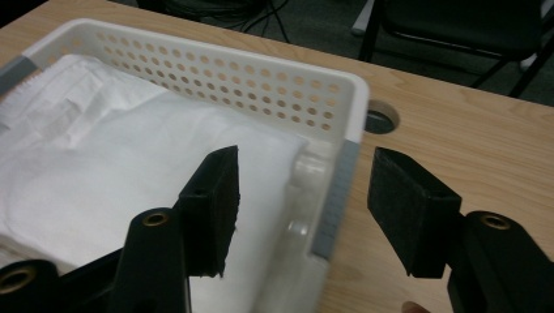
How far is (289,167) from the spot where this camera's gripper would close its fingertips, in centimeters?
10.0

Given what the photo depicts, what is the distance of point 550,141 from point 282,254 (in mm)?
288

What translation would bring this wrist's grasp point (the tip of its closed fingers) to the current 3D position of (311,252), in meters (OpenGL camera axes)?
(0.009, -0.043, -0.035)

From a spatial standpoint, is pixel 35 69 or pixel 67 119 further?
pixel 35 69

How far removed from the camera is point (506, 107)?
30.8 cm

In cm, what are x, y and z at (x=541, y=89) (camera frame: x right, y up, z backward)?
(111.3, 28.1, -118.6)

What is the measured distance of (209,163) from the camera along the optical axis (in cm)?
8.4

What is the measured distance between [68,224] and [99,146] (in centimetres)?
6.1

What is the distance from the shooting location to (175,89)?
0.306 m

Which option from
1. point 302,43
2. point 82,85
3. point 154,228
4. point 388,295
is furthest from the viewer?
point 302,43

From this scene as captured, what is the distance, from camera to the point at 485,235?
0.201ft

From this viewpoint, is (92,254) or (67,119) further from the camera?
(67,119)

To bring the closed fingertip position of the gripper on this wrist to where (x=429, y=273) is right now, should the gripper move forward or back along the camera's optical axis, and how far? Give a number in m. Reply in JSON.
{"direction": "back", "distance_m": 0.037}

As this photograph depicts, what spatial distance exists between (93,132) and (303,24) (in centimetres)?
149.8

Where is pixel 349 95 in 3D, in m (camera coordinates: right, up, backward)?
(0.058, 0.048, -0.228)

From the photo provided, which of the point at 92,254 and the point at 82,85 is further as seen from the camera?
the point at 82,85

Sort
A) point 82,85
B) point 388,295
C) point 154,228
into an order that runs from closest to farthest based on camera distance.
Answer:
point 154,228
point 388,295
point 82,85

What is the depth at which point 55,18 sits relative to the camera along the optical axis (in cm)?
43.6

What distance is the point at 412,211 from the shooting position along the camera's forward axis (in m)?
0.075

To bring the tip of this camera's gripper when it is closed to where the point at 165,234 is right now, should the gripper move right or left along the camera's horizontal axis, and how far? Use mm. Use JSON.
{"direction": "left", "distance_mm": 33}

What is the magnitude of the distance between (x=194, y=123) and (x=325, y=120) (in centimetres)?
11.8

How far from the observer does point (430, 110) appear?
30.9 centimetres

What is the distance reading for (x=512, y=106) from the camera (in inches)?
12.15

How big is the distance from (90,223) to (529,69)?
988mm

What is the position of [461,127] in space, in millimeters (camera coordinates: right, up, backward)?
(193, 30, -294)

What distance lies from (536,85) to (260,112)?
1470 mm

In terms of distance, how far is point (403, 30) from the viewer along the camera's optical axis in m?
0.730
